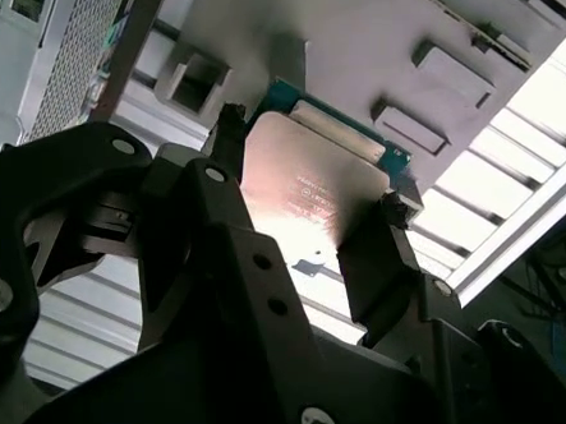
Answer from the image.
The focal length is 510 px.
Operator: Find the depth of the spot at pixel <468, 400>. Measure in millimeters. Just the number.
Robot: 81
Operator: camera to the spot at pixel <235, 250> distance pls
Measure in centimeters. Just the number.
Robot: 8.4
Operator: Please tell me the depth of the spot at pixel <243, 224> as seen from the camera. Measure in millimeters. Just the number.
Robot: 96
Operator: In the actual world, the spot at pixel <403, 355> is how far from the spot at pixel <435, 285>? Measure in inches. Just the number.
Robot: 1.0
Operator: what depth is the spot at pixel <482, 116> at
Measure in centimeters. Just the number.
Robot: 36.7
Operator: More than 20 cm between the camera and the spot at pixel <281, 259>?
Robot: Nope
